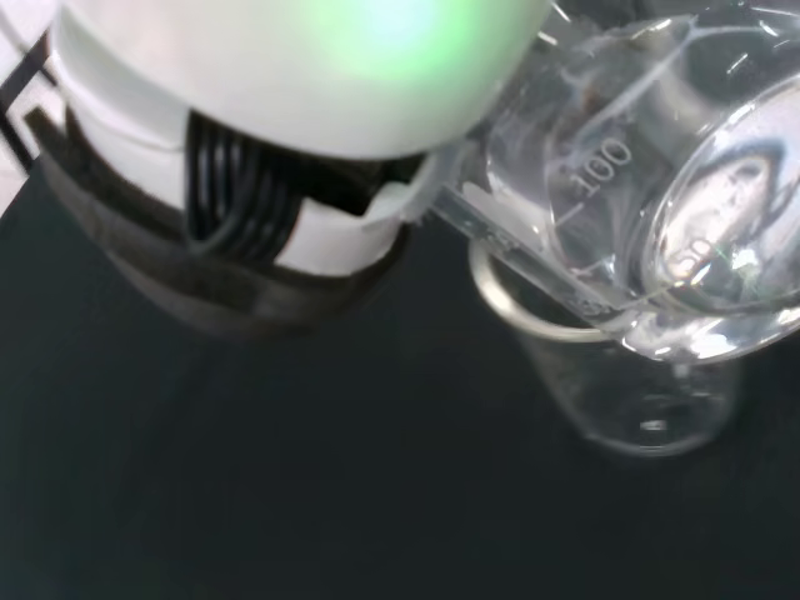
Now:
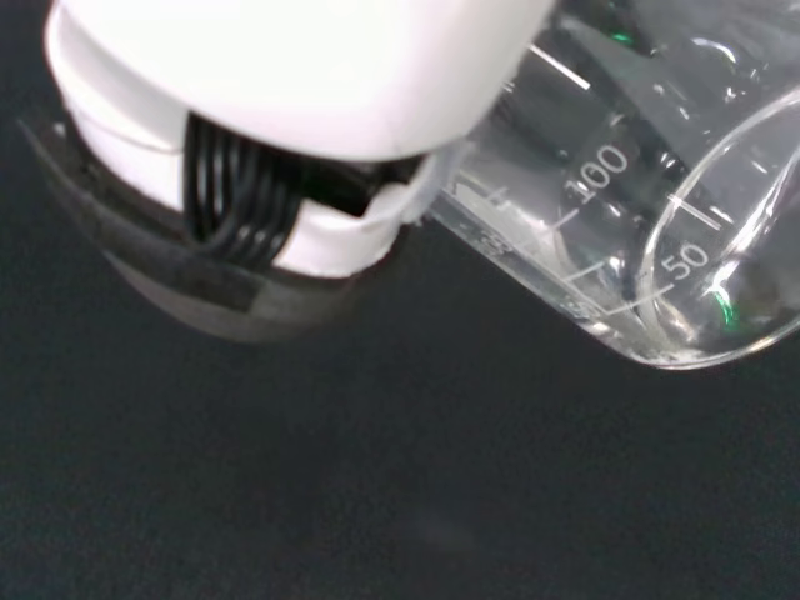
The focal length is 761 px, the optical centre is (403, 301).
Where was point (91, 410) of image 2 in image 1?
[469, 567]
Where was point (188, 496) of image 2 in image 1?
out of view
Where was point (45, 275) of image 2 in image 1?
[432, 438]
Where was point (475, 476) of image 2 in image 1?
out of view
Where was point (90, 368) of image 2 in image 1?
[468, 526]
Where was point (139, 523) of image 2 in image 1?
out of view
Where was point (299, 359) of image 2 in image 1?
[671, 540]
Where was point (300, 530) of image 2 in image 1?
out of view
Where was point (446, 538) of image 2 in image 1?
out of view
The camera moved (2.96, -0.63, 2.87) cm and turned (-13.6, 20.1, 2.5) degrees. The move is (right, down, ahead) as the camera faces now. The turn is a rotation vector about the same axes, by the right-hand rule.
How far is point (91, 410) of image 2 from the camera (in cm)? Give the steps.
Same point in image 1: (469, 567)
Lens distortion: small
Without the rotation = (469, 567) rotated by (13.6, -20.1, -2.5) degrees = (207, 382)
Parallax in x = 207 - 91 = 116 px
Pixels from centre = 207 - 403 = -196 px
Depth = (focal length × move right - pixels from centre × move ahead) / parallax = (761 × 2.96 - (-196) × 2.87) / 116 = (2252.56 - (-562.52)) / 116 = 2815.08 / 116 = 24.3 cm
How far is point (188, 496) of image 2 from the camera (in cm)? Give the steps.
Same point in image 1: out of view, so can't triangulate
Depth ≈ 24.1 cm
